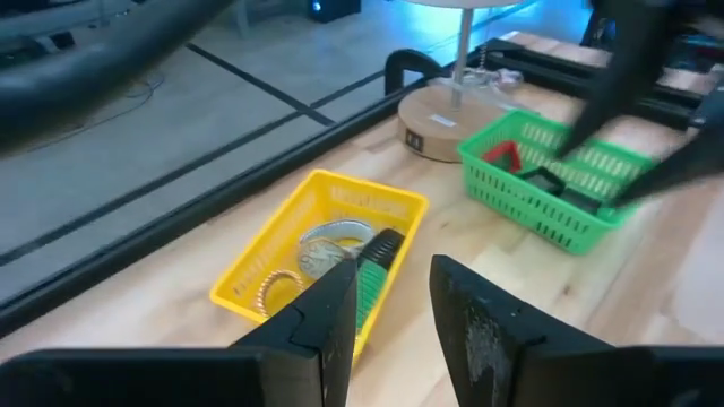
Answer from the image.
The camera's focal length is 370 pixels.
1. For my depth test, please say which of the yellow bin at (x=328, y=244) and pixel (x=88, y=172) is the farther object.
Pixel (x=88, y=172).
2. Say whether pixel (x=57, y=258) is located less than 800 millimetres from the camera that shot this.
Nope.
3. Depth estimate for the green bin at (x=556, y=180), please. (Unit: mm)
Approximately 369 millimetres.
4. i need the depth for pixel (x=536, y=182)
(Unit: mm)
Approximately 375 millimetres.
